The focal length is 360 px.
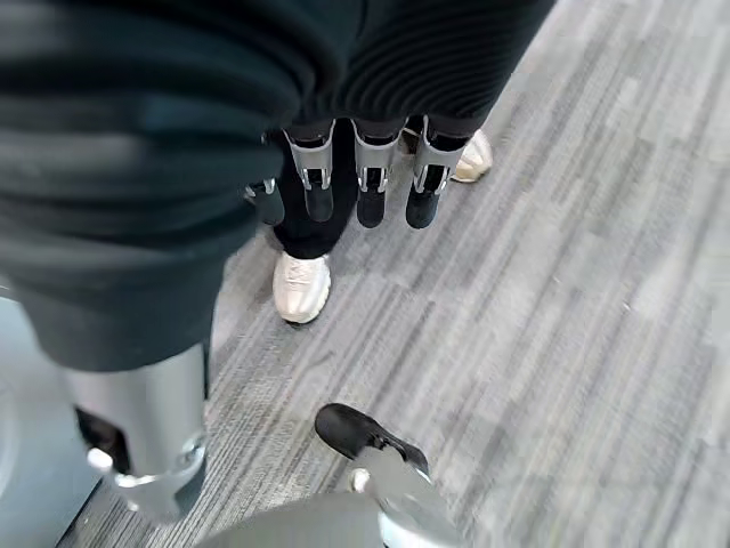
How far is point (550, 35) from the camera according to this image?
757 mm

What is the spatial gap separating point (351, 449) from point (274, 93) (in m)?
0.547

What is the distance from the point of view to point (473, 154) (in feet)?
2.268

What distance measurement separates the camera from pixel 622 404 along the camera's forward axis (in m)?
0.564

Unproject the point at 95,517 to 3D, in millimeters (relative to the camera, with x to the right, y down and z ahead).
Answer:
(-425, 381, 602)

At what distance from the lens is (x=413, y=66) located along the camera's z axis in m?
0.075

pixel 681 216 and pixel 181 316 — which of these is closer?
pixel 181 316

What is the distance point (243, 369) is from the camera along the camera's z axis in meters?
0.648

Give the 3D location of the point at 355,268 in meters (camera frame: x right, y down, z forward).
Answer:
(0.014, -0.042, 0.674)

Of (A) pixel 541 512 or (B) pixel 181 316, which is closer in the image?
(B) pixel 181 316

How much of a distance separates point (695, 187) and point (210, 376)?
0.930 metres

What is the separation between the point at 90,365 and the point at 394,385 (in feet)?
1.898

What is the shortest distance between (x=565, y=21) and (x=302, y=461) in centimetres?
102.5

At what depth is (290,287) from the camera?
602 mm

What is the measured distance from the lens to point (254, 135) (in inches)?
2.54

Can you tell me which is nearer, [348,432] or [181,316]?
[181,316]

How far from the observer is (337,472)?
0.579 meters

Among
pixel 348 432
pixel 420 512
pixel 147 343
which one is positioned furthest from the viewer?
pixel 348 432

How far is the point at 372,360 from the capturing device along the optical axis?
0.622 meters

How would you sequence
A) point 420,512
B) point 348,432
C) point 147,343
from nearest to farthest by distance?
point 147,343
point 420,512
point 348,432

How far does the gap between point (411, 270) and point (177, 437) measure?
0.607 metres

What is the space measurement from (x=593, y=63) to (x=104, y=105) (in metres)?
0.967

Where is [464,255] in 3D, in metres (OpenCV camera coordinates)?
(0.213, -0.066, 0.655)
